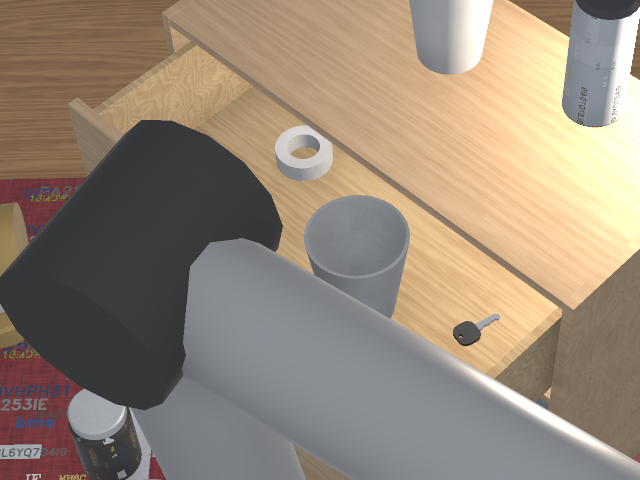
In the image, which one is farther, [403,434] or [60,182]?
[60,182]

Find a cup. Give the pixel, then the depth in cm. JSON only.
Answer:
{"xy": [359, 248], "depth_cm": 130.3}

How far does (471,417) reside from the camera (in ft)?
2.303

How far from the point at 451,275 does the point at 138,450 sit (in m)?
0.426

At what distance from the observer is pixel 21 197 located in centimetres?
180.4

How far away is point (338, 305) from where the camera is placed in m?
0.730

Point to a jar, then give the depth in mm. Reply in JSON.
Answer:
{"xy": [104, 437], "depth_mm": 1476}

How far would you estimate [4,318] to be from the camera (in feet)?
5.409

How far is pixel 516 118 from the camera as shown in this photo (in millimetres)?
1256

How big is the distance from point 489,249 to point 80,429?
0.517 meters

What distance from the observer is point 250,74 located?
1.304 m

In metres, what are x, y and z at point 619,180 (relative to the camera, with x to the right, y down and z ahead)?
(0.249, -0.049, 1.208)

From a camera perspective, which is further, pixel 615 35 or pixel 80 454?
pixel 80 454

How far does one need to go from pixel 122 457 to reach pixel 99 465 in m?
0.025

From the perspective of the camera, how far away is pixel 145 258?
0.714m

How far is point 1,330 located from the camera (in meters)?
1.640

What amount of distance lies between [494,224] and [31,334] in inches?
20.28

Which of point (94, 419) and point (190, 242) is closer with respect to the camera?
point (190, 242)

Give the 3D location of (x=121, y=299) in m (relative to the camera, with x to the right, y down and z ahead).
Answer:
(-0.096, 0.029, 0.701)
